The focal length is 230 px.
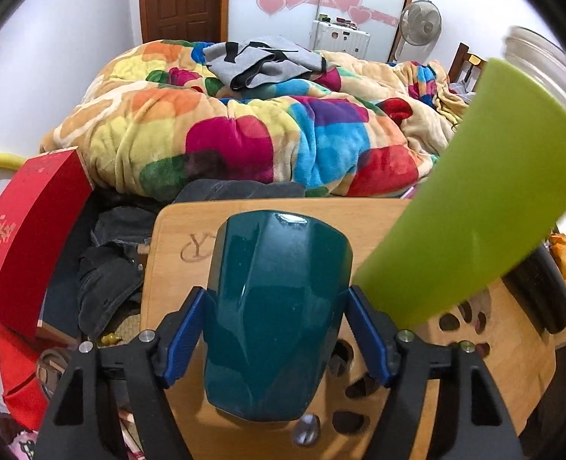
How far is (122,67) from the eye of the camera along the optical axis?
46.2 centimetres

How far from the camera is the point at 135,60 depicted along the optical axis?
1.591 feet

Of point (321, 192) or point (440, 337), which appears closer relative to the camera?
point (440, 337)

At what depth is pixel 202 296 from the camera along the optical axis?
0.099 m

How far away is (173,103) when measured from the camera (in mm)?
297

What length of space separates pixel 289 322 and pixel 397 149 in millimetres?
432

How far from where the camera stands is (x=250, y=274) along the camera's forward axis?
87 mm

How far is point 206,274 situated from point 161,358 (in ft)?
0.316

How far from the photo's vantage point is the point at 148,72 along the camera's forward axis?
0.509 m

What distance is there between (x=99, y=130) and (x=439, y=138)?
0.714m

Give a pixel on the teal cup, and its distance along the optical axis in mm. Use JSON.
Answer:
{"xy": [277, 318], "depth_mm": 83}

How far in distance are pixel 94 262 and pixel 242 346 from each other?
343 millimetres

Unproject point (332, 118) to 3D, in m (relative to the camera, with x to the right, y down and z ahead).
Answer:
(0.087, -0.193, 0.362)

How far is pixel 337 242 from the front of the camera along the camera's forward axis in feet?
0.326

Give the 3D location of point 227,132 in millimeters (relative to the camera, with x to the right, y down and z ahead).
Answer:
(-81, -143, 311)

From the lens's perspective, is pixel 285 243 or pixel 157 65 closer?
pixel 285 243

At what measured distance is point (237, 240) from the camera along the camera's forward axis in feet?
0.317

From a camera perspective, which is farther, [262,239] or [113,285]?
[113,285]
